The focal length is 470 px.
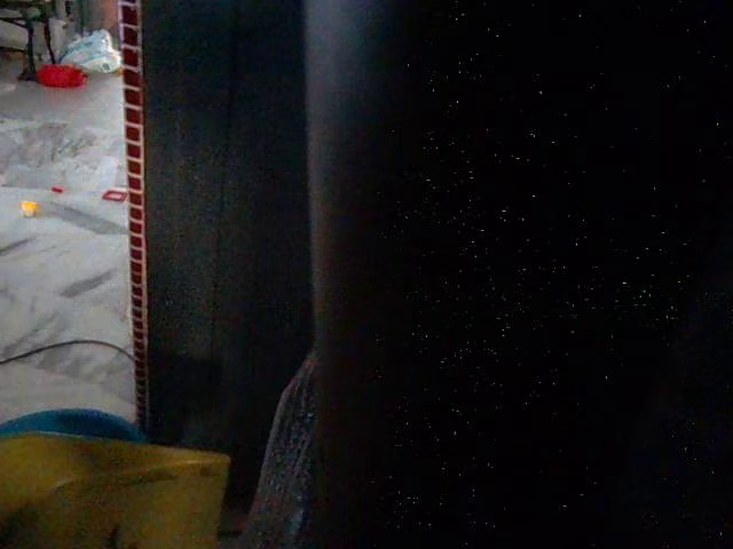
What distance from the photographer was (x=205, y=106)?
0.468 meters

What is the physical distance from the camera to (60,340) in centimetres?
110.0

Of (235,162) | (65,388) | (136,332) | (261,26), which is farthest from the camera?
(65,388)

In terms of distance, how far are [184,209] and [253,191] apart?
99mm

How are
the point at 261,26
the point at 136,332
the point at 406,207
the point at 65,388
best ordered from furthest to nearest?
the point at 65,388
the point at 136,332
the point at 261,26
the point at 406,207

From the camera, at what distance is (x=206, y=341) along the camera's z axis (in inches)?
25.67

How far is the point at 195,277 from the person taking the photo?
1.948 ft

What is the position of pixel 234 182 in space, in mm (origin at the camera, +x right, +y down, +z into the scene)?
(-140, -97, 502)

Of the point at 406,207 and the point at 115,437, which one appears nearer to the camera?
the point at 406,207

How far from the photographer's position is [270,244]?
1.731 feet

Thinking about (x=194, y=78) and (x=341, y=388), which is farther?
(x=194, y=78)

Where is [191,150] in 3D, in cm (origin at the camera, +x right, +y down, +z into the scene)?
(-18.4, -13.1, 49.8)

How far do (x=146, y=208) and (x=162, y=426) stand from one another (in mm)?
395

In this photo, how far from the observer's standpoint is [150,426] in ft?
2.449

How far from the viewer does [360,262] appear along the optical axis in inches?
2.54

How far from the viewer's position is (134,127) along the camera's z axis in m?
0.476

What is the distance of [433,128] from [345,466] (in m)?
0.051

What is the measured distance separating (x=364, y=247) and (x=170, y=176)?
511mm

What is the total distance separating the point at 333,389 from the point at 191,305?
593 mm

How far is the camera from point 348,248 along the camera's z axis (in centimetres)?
6.5

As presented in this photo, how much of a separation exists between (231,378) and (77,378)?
1.852 feet

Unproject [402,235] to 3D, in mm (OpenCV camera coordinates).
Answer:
(5, -5, 61)

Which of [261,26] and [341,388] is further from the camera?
[261,26]
